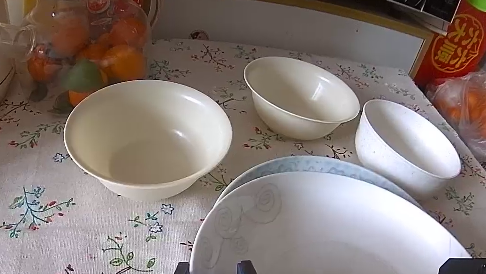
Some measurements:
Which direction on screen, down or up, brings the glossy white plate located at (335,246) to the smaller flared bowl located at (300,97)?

Up.

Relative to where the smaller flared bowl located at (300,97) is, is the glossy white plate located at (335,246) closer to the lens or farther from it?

Closer.

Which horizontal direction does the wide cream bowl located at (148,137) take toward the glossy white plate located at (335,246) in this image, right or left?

Right.

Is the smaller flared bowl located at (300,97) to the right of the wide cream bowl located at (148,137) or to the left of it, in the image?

Right.

